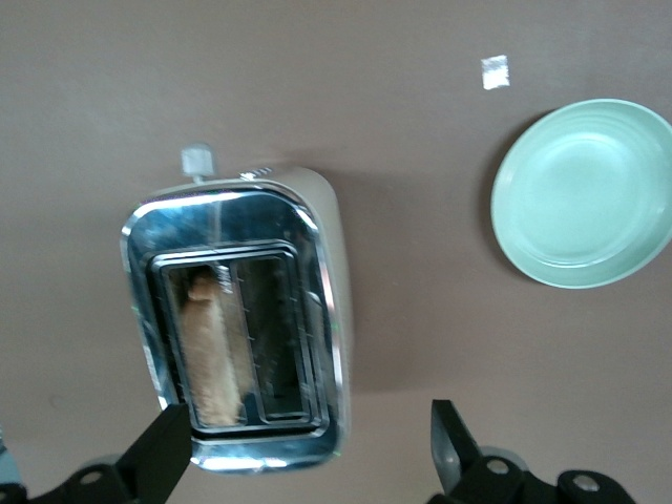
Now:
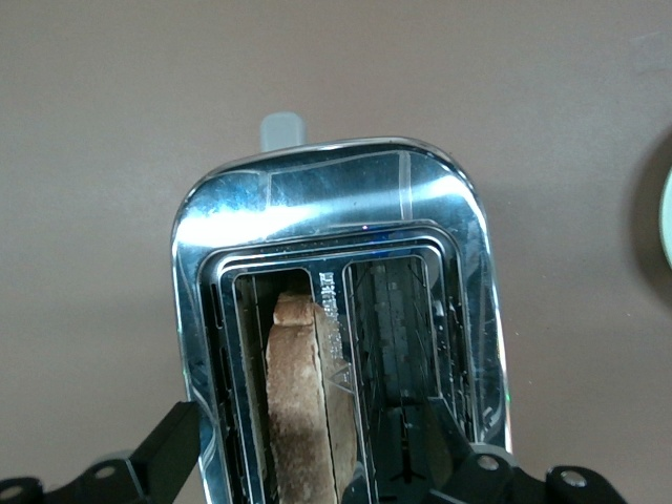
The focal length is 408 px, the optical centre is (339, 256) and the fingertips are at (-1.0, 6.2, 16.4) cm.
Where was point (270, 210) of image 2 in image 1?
[185, 230]
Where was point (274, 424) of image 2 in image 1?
[189, 359]
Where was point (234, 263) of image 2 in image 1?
[166, 259]
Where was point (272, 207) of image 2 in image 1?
[186, 228]
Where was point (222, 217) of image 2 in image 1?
[155, 233]
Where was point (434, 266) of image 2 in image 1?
[289, 263]
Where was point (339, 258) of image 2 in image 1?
[230, 258]
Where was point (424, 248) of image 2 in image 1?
[282, 253]
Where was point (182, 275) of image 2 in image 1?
[134, 265]
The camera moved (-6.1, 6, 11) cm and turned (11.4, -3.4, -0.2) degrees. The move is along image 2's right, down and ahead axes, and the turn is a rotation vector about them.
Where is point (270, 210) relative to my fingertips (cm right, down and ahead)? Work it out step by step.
Same point in image 1: (185, 230)
Lens distortion: small
Without the rotation = (185, 230) rotated by (-11.4, 3.4, 0.2) degrees = (211, 311)
Disparity in y = 311 − 210 = 101 px
Pixels from centre = 311 − 256 = 55 px
Depth = (focal length × move down − pixels from centre × move ahead) ÷ disparity = (408 × 6 − 55 × 11) ÷ 101 = (2448 − 605) ÷ 101 = 1843 ÷ 101 = 18.2 cm
Right of the camera = (x − centre x) × depth ÷ focal length = (270 − 339) × 18.2 ÷ 408 = -3.1 cm
Down from the camera = (y − centre y) × depth ÷ focal length = (210 − 256) × 18.2 ÷ 408 = -2.1 cm
From the fingertips = (right, down, depth) − fingertips = (-3.1, -2.1, 18.2) − (-1.0, 6.2, 16.4) = (-2.1, -8.3, 1.8) cm
Between the fingers? no
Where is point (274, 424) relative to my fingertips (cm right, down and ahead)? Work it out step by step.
Same point in image 1: (189, 359)
Lens distortion: small
Without the rotation = (189, 359) rotated by (-11.4, 3.4, 0.2) degrees = (206, 447)
Disparity in x = 206 − 274 = -68 px
Pixels from centre = 206 − 339 = -133 px
Depth = (focal length × move right − pixels from centre × move ahead) ÷ disparity = (408 × (-6.1) − (-133) × 11) ÷ (-68) = (-2488.8 − (-1463)) ÷ (-68) = -1025.8 ÷ (-68) = 15.1 cm
Right of the camera = (x − centre x) × depth ÷ focal length = (274 − 339) × 15.1 ÷ 408 = -2.4 cm
Down from the camera = (y − centre y) × depth ÷ focal length = (424 − 256) × 15.1 ÷ 408 = 6.2 cm
From the fingertips = (right, down, depth) − fingertips = (-2.4, 6.2, 15.1) − (-1.0, 6.2, 16.4) = (-1.4, 0.0, -1.3) cm
Between the fingers? yes
